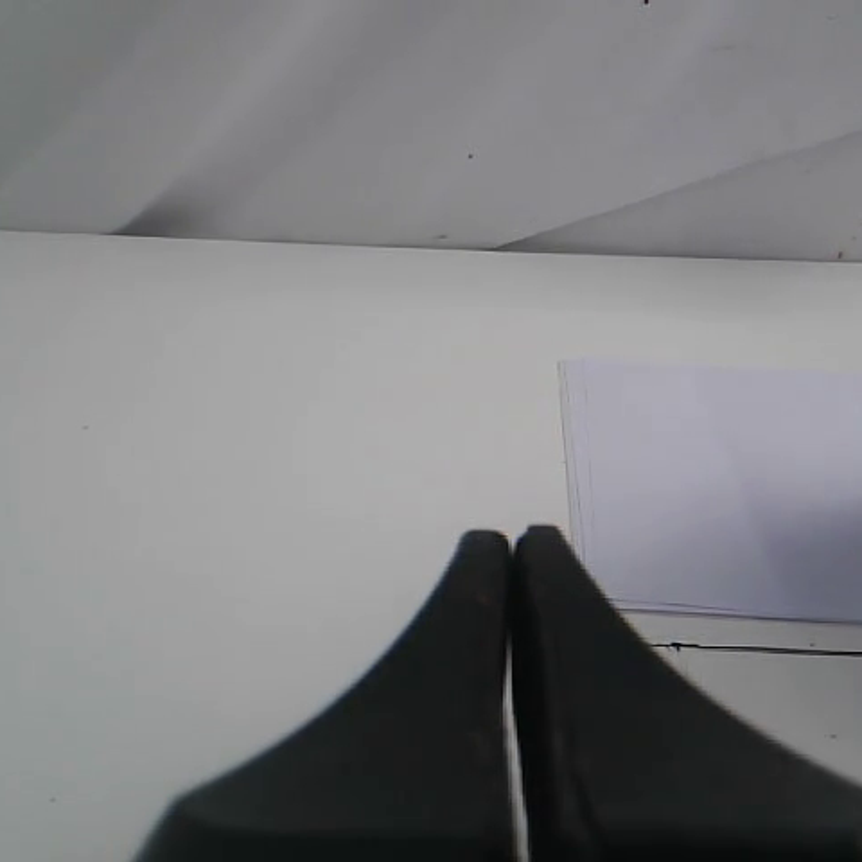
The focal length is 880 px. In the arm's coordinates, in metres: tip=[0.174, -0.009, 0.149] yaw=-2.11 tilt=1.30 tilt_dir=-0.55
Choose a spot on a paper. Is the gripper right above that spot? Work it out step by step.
Paper: at (792, 494)
Spot straight below the gripper: below the picture
Error right in the picture ≈ 0.156 m
Error up in the picture ≈ 0.257 m
Picture right, in the arm's axes = (cos(yaw), sin(yaw)) = (cos(-2.11), sin(-2.11)) = (-0.513, -0.858)
Picture up, in the arm's axes = (-sin(yaw), cos(yaw)) = (0.858, -0.513)
Move = error right × picture right + error up × picture up = 0.156 × (-0.513, -0.858) + 0.257 × (0.858, -0.513) = (0.140, -0.266) m
Target = tip + move = (0.174, -0.009) + (0.140, -0.266) = (0.314, -0.275) m
Length of the move = √(0.140² + (-0.266)²) = 0.301 m
Lined up (within 0.02 m)? 0.301 ≥ 0.02, so no
